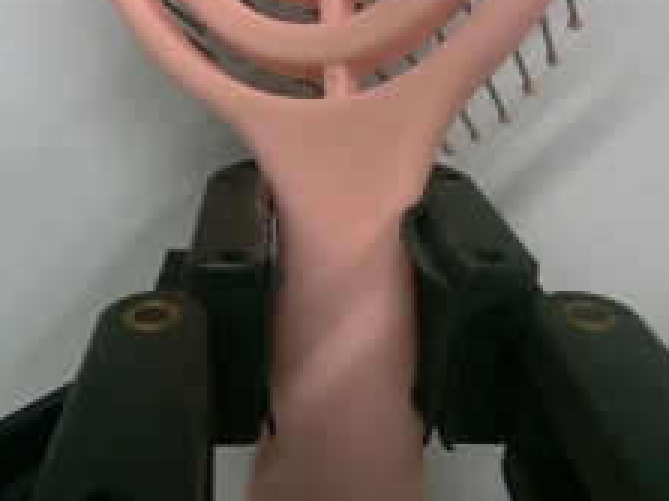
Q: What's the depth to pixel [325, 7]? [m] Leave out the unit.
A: 0.088
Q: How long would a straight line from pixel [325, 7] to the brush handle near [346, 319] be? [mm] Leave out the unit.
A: 42
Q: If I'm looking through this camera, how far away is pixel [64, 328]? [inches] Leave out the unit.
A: 4.5
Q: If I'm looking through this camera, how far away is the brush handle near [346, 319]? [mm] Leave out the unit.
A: 84
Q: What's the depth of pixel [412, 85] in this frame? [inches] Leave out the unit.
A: 3.4
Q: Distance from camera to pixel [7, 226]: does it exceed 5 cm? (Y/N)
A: Y
